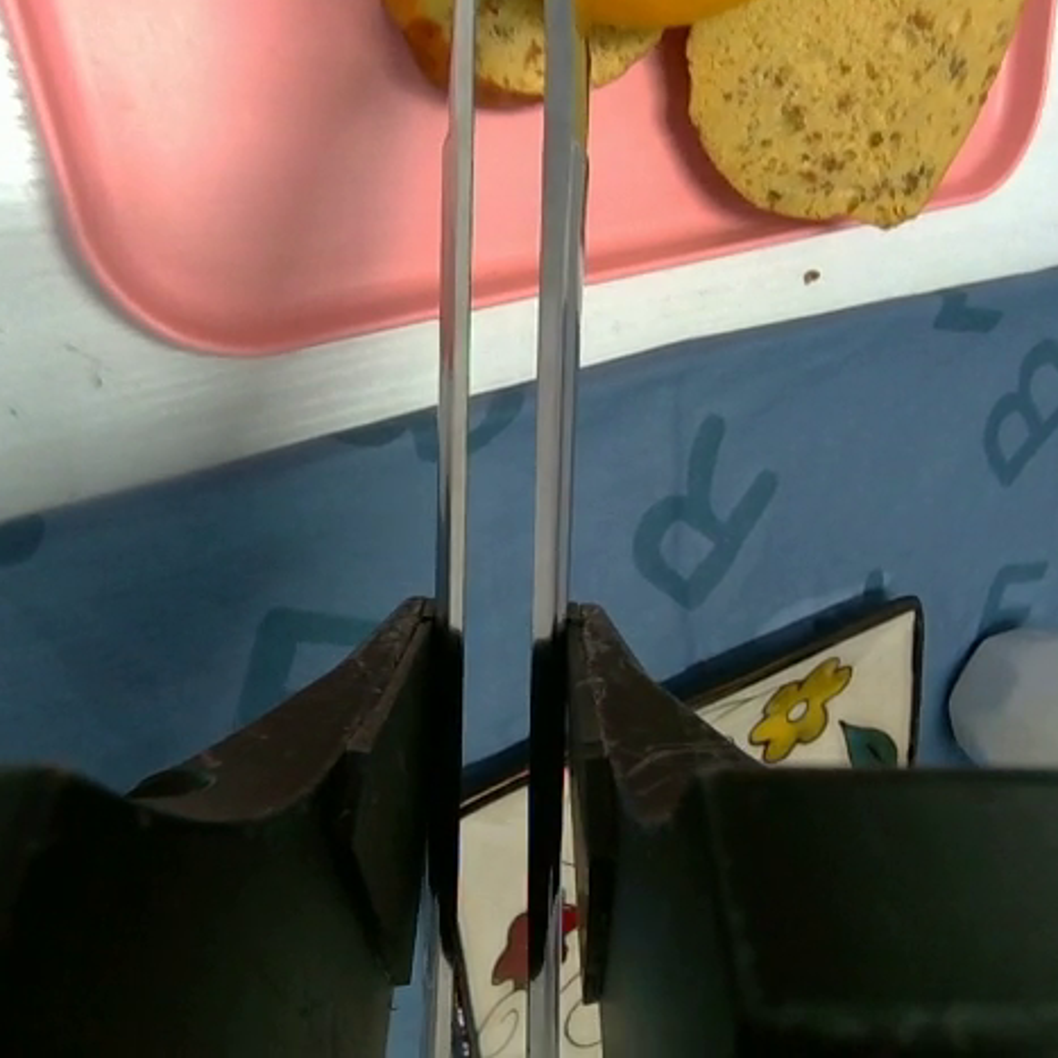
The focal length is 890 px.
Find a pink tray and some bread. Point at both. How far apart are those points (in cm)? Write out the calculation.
Pink tray: at (243, 128), depth ≈ 19.2 cm
Bread: at (837, 89), depth ≈ 22.4 cm
Offset in the image plane ≈ 14.2 cm
Depth offset = 22.4 − 19.2 = 3.2 cm
Straight-line distance = √(offset in the image plane² + depth offset²) = √(14.2² + 3.2²) = 14.6 cm
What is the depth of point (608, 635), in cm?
12.7
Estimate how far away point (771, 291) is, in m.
0.283
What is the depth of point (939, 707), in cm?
40.9
